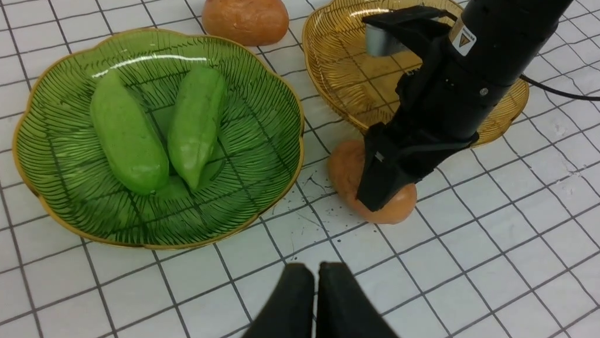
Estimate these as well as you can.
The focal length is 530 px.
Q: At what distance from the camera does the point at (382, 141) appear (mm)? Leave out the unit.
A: 369
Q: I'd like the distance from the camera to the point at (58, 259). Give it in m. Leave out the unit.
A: 0.428
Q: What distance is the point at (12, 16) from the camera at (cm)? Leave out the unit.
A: 58.0
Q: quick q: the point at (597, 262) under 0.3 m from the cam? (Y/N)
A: N
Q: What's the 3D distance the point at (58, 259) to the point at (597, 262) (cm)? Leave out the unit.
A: 48.2
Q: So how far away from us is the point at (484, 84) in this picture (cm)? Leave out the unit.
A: 36.1
